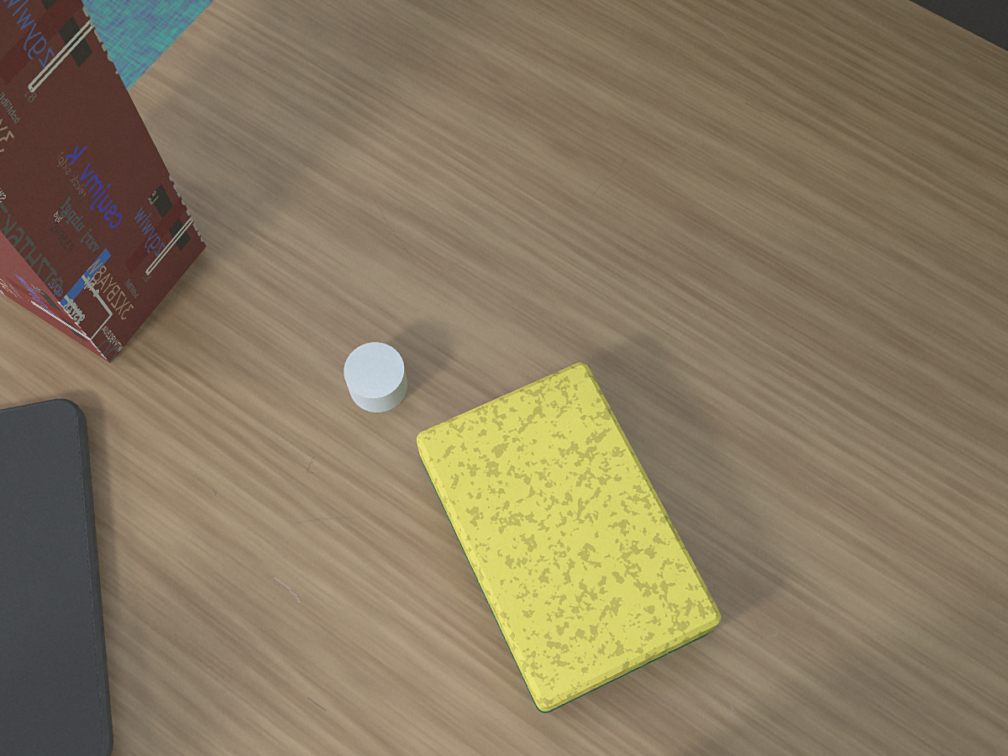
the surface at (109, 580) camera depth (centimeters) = 46.6
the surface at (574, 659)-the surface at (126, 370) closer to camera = surface at (574, 659)
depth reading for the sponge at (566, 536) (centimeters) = 44.5
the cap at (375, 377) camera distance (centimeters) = 47.8
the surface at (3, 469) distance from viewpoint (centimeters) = 47.4
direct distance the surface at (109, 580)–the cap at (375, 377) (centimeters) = 13.0
